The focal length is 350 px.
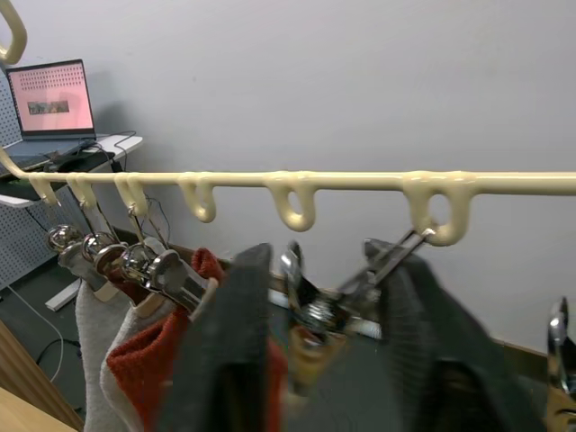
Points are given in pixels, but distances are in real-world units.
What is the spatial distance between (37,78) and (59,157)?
364 mm

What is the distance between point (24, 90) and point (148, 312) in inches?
53.99

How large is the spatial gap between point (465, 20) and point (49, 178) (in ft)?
2.511

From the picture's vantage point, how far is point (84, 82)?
1085 millimetres

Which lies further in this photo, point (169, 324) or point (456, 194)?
point (169, 324)

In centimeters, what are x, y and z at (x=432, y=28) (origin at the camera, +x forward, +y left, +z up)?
(69.5, -28.9, 37.3)

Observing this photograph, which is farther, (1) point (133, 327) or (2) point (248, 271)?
(1) point (133, 327)

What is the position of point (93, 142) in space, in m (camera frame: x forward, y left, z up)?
(1.077, 0.603, 0.223)

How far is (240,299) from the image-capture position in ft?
0.246

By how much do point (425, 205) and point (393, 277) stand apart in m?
0.024

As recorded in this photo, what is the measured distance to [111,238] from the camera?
16.0 cm

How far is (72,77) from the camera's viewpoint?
1.094 metres

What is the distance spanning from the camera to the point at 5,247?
138.6cm

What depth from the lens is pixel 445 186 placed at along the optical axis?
8.8 cm

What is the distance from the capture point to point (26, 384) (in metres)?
0.466

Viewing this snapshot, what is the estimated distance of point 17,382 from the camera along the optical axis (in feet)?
1.480

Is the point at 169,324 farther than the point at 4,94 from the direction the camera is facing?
No
